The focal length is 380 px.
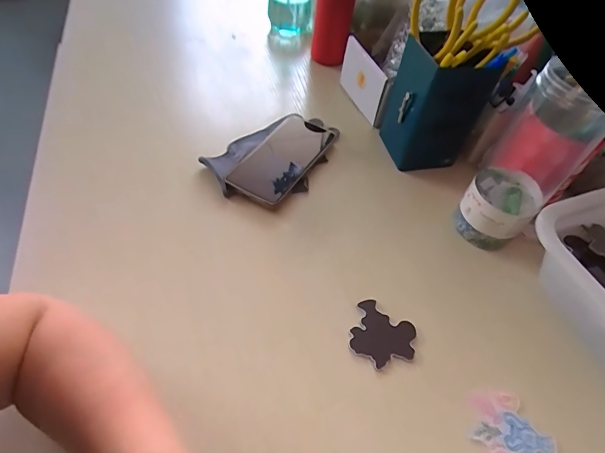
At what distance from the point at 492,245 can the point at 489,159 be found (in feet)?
0.378

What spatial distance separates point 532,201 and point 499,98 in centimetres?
15.0

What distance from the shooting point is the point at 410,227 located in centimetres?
47.8

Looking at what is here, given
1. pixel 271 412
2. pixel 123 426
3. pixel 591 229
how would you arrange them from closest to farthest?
pixel 123 426 → pixel 271 412 → pixel 591 229

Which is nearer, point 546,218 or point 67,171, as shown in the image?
point 546,218

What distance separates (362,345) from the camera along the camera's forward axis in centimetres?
36.3

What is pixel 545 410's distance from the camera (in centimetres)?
34.2

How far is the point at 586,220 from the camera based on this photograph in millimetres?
425

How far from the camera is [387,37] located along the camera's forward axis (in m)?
0.657

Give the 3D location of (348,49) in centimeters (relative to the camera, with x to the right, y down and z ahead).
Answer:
(7.5, -28.9, 62.6)

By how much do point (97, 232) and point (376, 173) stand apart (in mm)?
603

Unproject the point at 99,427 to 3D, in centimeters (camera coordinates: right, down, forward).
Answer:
(-11.3, 11.3, 21.4)

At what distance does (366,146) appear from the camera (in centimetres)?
56.3

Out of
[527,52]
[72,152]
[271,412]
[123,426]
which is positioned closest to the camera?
[123,426]

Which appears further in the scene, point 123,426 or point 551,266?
point 551,266

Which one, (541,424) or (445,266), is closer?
(541,424)

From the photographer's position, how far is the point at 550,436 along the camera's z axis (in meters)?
0.328

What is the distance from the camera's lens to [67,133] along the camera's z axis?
638 mm

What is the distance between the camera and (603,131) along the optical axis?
33.9 cm

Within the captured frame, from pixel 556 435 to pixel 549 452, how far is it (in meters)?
0.017

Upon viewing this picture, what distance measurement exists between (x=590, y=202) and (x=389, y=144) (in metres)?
0.251

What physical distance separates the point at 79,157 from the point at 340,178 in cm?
46.5

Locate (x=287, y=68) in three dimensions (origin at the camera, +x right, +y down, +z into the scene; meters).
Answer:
(-0.031, -0.321, 0.778)
